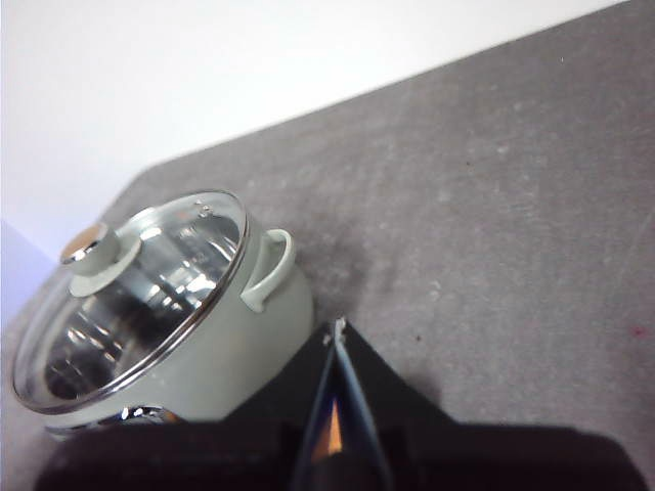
left or right: gripper position relative to the lid in the image? Answer: right
Is the pot near 178,311 to the right of the parallel jaws? Answer: nope
